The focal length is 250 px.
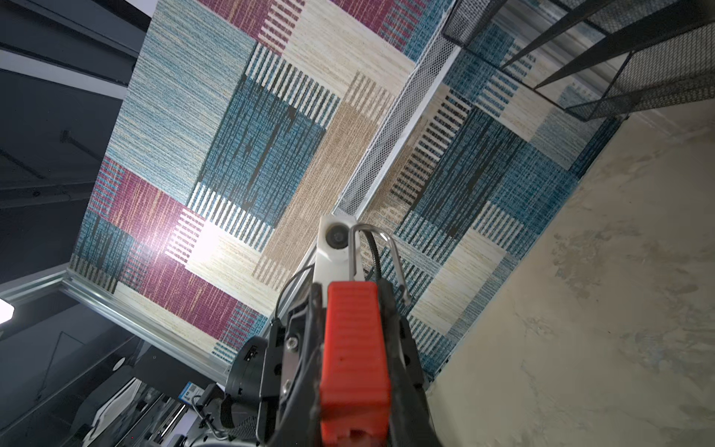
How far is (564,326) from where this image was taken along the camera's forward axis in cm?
38.3

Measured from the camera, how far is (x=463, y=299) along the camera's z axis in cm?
62.9

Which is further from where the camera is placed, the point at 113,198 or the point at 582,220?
the point at 113,198

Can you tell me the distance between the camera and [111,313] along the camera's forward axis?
2.149ft

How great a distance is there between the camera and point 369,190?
52.9 centimetres

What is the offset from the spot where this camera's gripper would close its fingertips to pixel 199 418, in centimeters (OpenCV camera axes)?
(-21.0, 20.3, 24.9)

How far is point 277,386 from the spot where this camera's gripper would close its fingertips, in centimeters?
8.2

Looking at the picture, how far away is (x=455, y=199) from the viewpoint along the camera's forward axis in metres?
0.586

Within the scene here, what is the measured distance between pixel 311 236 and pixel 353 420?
0.559 meters

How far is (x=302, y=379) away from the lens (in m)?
0.075

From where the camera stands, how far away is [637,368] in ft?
0.938

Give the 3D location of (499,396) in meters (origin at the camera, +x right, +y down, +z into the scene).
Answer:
(0.244, 0.277, 0.421)

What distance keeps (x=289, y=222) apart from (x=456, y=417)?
0.513 m

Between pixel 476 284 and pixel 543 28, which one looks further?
pixel 476 284

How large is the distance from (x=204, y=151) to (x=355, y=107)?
1.200ft

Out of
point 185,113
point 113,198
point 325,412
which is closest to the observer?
point 325,412

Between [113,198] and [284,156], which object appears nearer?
[284,156]

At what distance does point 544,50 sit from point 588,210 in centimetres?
31.7

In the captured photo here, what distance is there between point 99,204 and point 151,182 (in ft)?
0.507

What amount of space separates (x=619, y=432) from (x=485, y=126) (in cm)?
49.9

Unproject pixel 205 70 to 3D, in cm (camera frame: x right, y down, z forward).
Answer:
(-32.9, -31.3, 55.8)

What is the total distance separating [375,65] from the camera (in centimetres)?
54.2

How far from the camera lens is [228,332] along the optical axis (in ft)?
2.220

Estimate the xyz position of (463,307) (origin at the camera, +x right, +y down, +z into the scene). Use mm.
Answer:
(275, 205, 633)

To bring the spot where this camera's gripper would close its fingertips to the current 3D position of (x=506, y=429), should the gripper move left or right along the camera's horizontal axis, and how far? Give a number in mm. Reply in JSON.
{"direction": "right", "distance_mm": 235}

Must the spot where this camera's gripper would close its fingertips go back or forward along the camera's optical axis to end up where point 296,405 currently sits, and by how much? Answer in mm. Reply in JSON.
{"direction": "back", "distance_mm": 28}

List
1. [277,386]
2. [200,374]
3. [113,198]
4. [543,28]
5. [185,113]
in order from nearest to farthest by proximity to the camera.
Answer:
1. [277,386]
2. [543,28]
3. [185,113]
4. [113,198]
5. [200,374]
